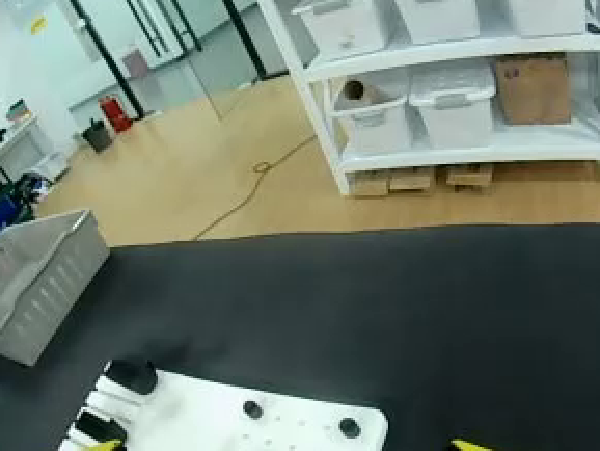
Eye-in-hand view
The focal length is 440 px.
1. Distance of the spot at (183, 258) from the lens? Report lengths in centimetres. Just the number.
52.9
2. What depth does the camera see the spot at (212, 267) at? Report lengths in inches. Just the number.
19.3
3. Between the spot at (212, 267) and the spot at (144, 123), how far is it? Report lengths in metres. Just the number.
4.214
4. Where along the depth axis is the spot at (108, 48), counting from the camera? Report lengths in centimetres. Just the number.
397.8
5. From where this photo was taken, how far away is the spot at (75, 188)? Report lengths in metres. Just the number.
3.647
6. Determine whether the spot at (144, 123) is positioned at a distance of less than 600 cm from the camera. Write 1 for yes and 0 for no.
1
